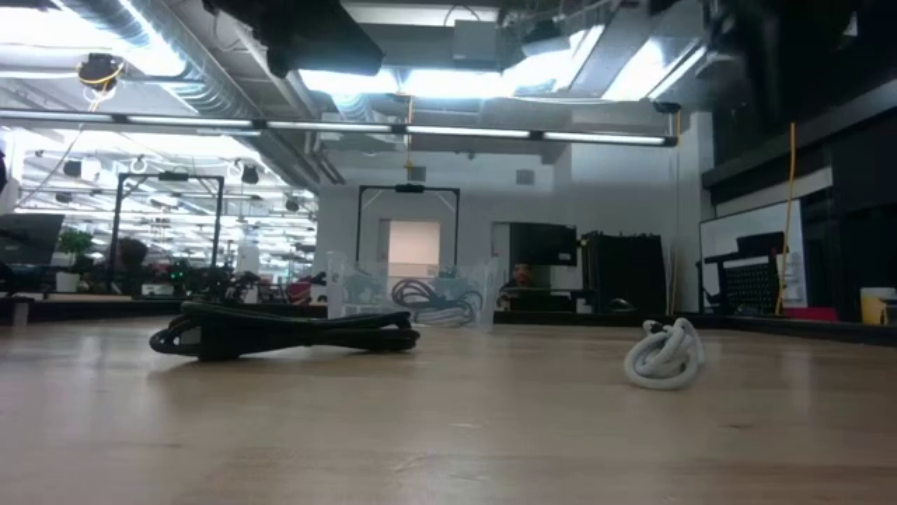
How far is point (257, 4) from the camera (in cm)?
35.2
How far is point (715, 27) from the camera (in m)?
0.334
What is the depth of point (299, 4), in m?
0.343
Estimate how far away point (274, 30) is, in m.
0.397
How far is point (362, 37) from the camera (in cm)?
38.3
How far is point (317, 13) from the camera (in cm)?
36.7
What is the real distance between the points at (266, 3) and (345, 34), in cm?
7.0
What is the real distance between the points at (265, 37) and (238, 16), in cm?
2.7
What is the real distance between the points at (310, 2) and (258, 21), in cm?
4.9
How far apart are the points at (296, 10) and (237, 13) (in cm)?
5.6
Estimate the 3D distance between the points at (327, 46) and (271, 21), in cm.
7.1
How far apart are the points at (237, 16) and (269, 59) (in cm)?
6.2
